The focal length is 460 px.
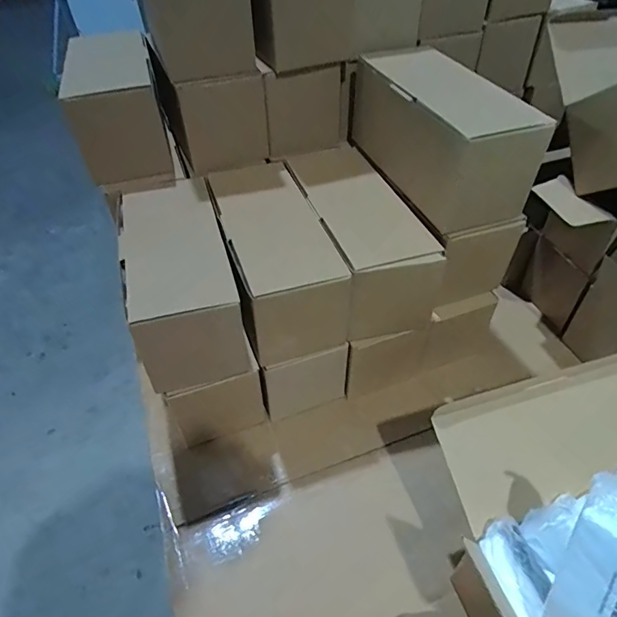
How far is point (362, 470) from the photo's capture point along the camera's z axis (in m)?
0.48

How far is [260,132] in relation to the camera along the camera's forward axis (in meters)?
0.54

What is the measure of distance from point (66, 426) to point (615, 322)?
1465 millimetres

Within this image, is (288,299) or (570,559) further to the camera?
(288,299)

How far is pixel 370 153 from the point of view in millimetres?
530

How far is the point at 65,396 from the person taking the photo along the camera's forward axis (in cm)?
149.5

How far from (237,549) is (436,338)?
0.30 m

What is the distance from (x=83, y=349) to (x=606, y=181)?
64.67 inches

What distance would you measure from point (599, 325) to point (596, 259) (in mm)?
75

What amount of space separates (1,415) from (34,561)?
1.774 ft

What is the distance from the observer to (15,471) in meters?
1.31

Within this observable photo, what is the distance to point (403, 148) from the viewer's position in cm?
47.5

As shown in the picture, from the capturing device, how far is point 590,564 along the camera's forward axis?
10.35 inches

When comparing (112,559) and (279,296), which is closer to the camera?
(279,296)

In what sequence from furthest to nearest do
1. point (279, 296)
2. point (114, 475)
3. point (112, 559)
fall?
point (114, 475), point (112, 559), point (279, 296)

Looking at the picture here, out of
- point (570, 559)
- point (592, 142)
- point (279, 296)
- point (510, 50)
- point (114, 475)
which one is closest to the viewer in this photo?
point (570, 559)

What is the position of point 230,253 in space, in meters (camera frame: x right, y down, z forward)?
(-0.071, -0.050, 0.417)

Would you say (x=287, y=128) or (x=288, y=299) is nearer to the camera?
(x=288, y=299)

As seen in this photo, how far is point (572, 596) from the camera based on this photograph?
0.893 feet

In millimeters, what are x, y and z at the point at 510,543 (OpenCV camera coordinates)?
(145, 168, 327)

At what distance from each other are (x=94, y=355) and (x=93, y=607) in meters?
0.86

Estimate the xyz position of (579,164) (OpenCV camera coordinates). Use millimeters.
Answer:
(286, -152, 482)

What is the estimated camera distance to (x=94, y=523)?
1179 millimetres
